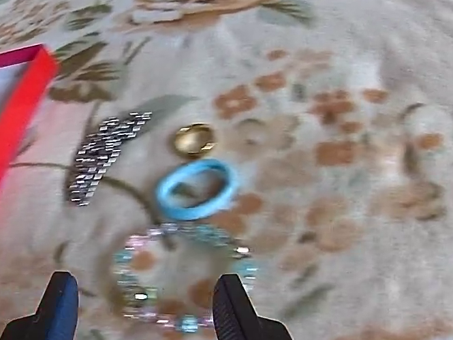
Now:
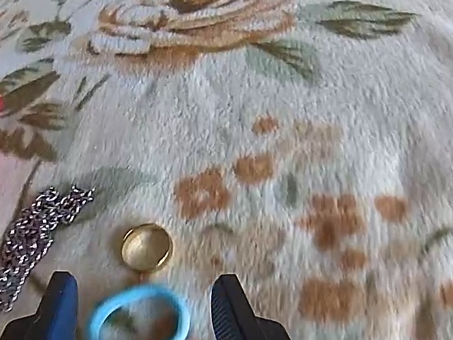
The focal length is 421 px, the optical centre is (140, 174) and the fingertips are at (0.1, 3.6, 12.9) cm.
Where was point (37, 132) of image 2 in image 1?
[93, 84]
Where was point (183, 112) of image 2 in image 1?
[213, 54]
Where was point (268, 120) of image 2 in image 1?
[278, 51]
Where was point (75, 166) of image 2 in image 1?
[130, 100]
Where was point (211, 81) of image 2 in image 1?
[232, 31]
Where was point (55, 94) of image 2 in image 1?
[105, 56]
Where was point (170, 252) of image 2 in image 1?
[214, 141]
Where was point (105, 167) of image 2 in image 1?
[156, 97]
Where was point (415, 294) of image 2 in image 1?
[400, 144]
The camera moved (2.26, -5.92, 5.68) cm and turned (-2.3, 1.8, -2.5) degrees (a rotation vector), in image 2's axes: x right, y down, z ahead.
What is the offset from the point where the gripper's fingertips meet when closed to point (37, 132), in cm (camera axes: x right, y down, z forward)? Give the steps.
In image 1: (93, 84)
Lens distortion: small
With the camera's turn undone = (93, 84) rotated by (2.3, -1.8, 2.5) degrees = (83, 63)
Parallax in y = 63 - 132 = -69 px
Pixels from centre = 63 - 174 = -111 px
Depth = (focal length · move down - pixels from centre · move ahead) / parallax = (421 · (-5.92) - (-111) · 5.68) / (-69) = (-2492.32 - (-630.48)) / (-69) = -1861.84 / (-69) = 27.0 cm
Right of the camera ≈ -6.8 cm
Down from the camera ≈ -2.8 cm
From the fingertips = (right, down, depth) - fingertips = (-6.8, -2.8, 27.0) - (0.1, 3.6, 12.9) = (-6.9, -6.4, 14.1) cm
If I closed now, would that point be between the fingertips? no
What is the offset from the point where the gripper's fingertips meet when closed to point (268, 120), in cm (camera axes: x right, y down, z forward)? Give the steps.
In image 1: (278, 51)
Lens distortion: too large to triangulate
Estimated depth ≈ 19.5 cm
Right of the camera ≈ 6.2 cm
Down from the camera ≈ -2.6 cm
From the fingertips = (right, down, depth) - fingertips = (6.2, -2.6, 19.5) - (0.1, 3.6, 12.9) = (6.1, -6.2, 6.6) cm
If I closed now, would that point be between the fingertips? no
